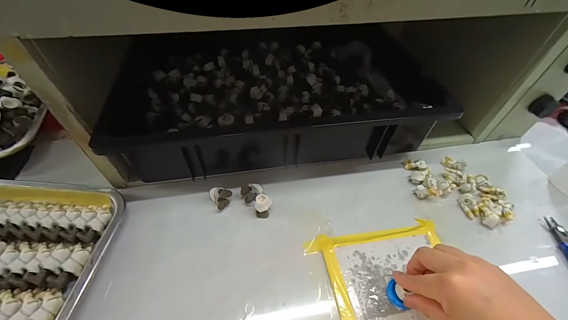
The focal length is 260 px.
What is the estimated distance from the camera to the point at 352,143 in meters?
0.435

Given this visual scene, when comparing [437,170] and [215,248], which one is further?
[437,170]

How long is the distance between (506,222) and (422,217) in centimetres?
11.3

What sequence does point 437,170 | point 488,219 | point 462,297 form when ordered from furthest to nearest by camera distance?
point 437,170 > point 488,219 > point 462,297

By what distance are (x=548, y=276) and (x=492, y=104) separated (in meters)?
0.242

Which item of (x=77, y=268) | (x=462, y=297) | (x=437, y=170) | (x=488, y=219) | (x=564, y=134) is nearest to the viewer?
(x=462, y=297)

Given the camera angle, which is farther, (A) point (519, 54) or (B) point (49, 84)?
(A) point (519, 54)

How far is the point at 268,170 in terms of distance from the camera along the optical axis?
1.304 ft

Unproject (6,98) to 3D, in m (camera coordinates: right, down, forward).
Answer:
(-0.402, -0.089, 0.372)

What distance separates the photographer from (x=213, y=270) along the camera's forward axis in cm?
29.3

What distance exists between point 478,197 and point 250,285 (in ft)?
1.099

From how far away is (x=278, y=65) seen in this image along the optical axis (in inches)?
19.18

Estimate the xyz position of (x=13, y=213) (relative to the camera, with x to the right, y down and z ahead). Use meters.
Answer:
(-0.320, 0.064, 0.303)

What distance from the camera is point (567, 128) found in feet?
1.553

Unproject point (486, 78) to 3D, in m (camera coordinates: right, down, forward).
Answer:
(0.312, -0.126, 0.396)

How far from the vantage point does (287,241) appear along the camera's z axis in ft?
1.038

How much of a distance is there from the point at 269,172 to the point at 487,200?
311 mm

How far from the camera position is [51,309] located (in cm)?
24.5

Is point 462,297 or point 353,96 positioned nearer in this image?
point 462,297

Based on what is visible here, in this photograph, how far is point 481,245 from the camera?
32.3 cm

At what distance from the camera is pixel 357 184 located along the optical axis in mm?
375

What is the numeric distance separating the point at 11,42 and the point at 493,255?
0.529 metres

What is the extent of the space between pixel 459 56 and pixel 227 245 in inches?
18.11
